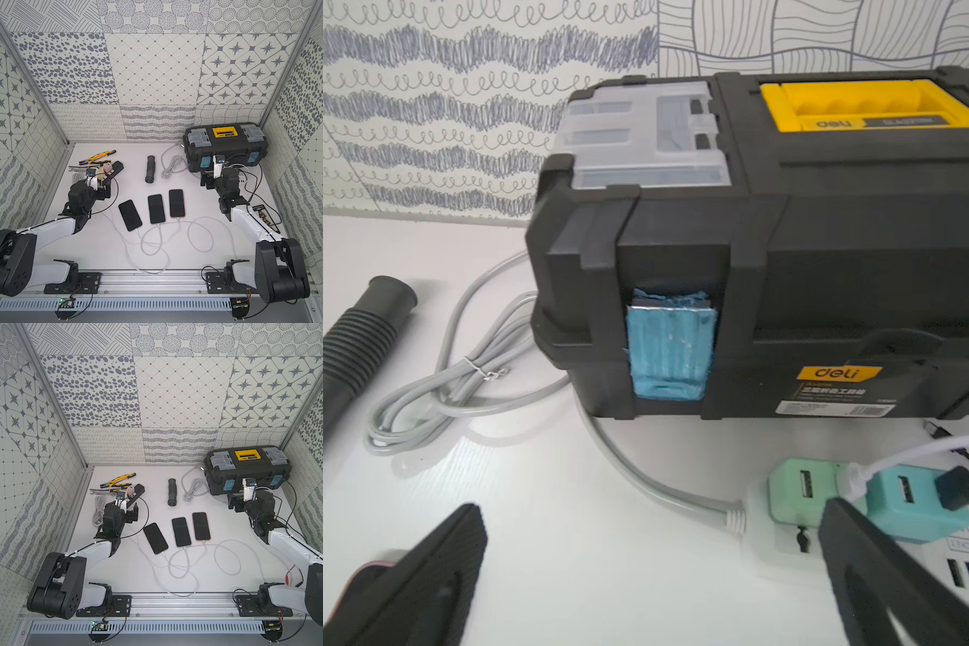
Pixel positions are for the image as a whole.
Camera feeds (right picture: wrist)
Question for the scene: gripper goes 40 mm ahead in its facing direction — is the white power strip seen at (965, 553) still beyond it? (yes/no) Yes
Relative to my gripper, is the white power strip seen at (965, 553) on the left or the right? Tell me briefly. Should be right.
